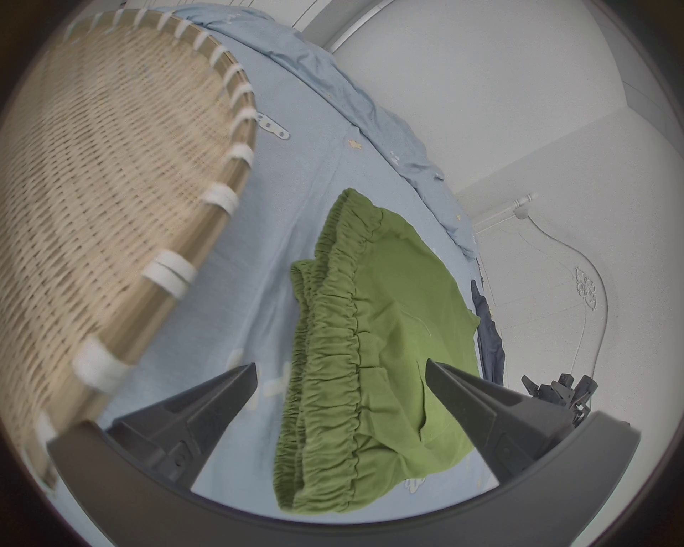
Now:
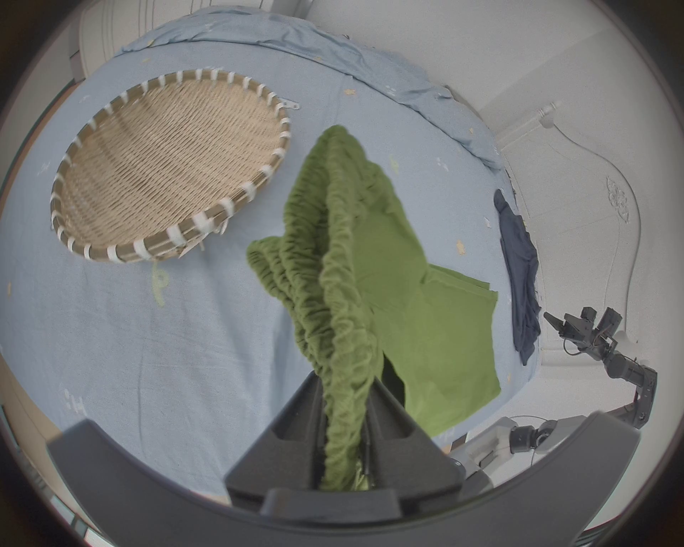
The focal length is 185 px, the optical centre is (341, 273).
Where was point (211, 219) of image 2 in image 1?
moved
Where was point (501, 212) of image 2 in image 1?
[478, 307]
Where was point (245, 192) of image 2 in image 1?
moved
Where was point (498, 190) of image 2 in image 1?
[473, 281]
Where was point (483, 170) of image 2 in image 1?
[461, 259]
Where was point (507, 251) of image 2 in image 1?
[482, 350]
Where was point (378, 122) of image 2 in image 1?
[382, 191]
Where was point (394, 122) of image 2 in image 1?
[397, 196]
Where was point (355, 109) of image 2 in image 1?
[359, 166]
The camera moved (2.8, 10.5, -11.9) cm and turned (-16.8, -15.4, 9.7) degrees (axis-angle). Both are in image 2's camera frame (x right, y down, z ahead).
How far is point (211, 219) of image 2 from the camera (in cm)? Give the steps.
In image 1: it moved, so can't triangulate
Estimated depth ≈ 11.7 cm
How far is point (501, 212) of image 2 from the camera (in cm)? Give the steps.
In image 1: (478, 307)
Lens distortion: too large to triangulate
Estimated depth ≈ 53.0 cm
